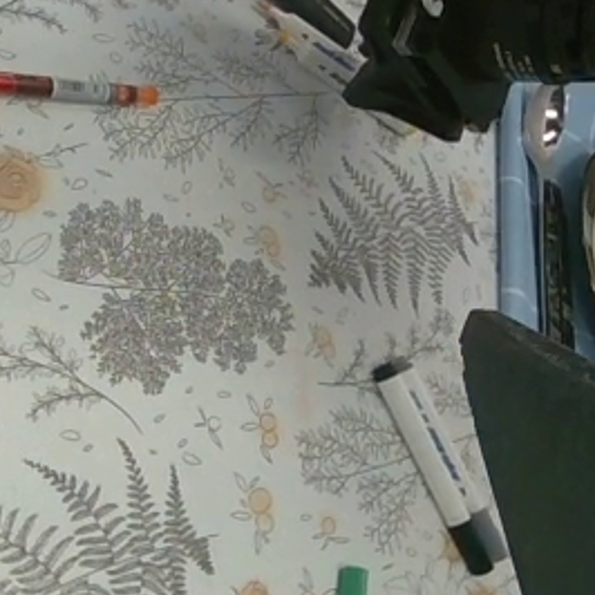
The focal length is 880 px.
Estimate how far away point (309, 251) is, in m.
0.47
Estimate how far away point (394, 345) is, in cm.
48.6
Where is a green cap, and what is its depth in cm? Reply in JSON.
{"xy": [352, 591], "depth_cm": 40.8}
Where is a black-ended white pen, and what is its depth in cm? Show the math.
Location: (466, 513)
Endpoints: (391, 361), (493, 565)
Size in pixels = √((493 − 391)² + (565 − 361)²) = 228 px
True size ≈ 12.1 cm
Distance from the camera = focal length × true size / size in pixels = 880 × 12.1 / 228 = 46.7 cm
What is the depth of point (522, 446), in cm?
12.2
